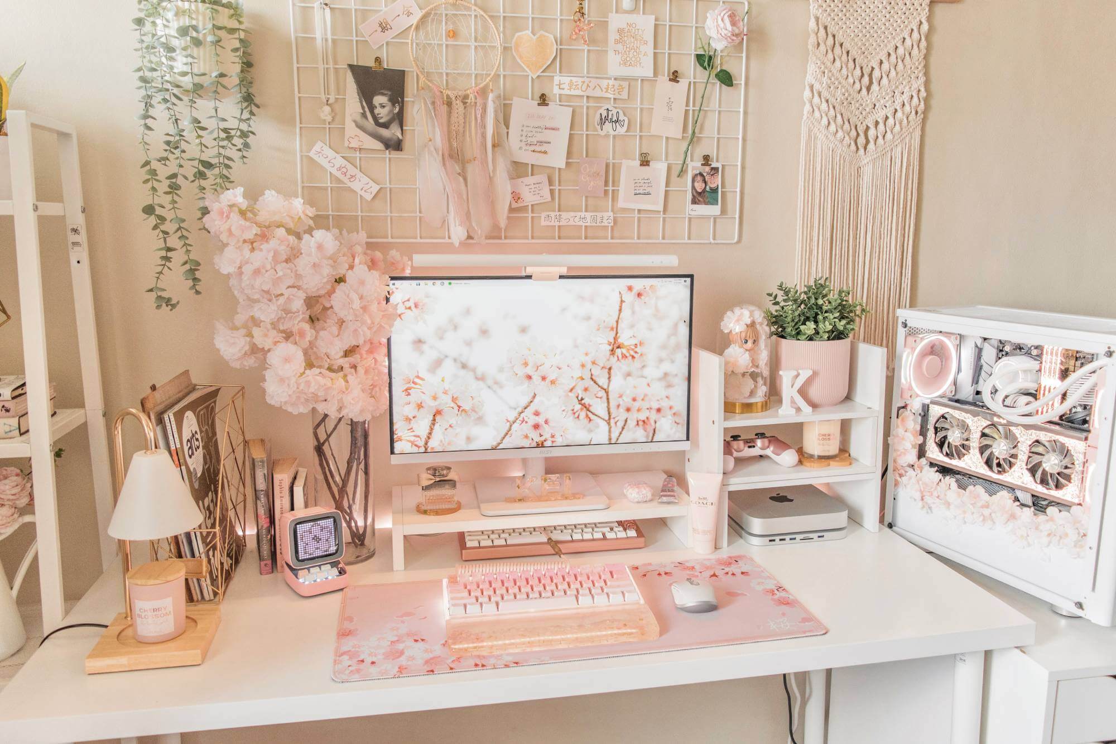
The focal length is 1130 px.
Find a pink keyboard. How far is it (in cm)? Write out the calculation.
Location: (542, 606)
Edge pixels: (444, 606), (647, 606)
Span in the image = 647 − 444 = 203 px
Actual span ≈ 30.1 cm
Distance from the camera = focal length × actual span / span in the image = 1130 × 30.1 / 203 = 167.6 cm
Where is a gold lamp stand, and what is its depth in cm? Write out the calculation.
Location: (120, 627)
Edge pixels: (131, 408), (156, 667)
Span in the image = √((156 − 131)² + (667 − 408)²) = 260 px
Actual span ≈ 35.7 cm
Distance from the camera = focal length × actual span / span in the image = 1130 × 35.7 / 260 = 155.2 cm
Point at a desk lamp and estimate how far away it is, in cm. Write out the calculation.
Location: (149, 522)
Edge pixels: (140, 412), (156, 667)
Span in the image = √((156 − 140)² + (667 − 412)²) = 256 px
Actual span ≈ 34.9 cm
Distance from the camera = focal length × actual span / span in the image = 1130 × 34.9 / 256 = 154.1 cm
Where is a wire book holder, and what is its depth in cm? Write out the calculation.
Location: (226, 499)
Edge pixels: (206, 602), (240, 385)
Span in the image = √((240 − 206)² + (602 − 385)²) = 220 px
Actual span ≈ 36.4 cm
Distance from the camera = focal length × actual span / span in the image = 1130 × 36.4 / 220 = 187.0 cm
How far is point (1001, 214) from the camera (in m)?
2.240
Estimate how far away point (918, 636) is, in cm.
162.6
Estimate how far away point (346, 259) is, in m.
1.778
